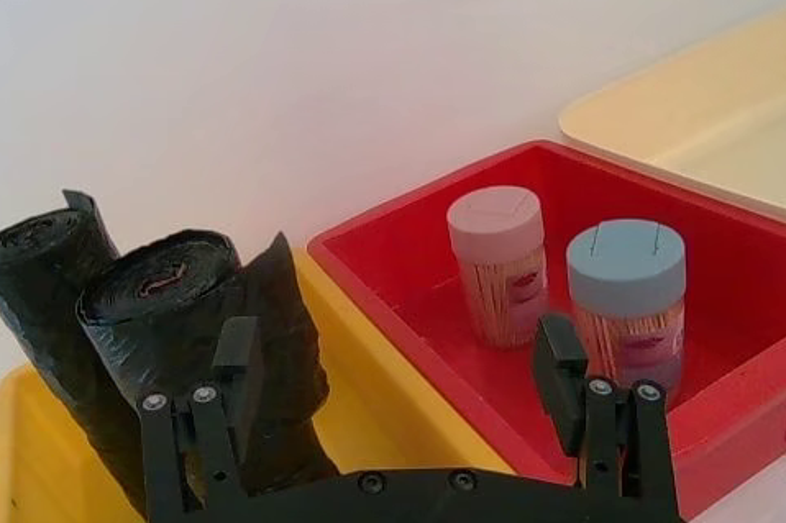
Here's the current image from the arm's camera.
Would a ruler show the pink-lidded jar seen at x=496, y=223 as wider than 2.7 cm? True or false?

true

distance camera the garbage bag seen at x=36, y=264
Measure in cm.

It's about 22.7 cm away.

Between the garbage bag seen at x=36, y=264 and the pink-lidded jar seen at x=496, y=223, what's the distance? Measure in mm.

209 mm or so.

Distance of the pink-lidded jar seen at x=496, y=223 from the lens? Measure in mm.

333 mm from the camera.

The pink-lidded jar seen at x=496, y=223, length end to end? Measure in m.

Around 0.090 m long.

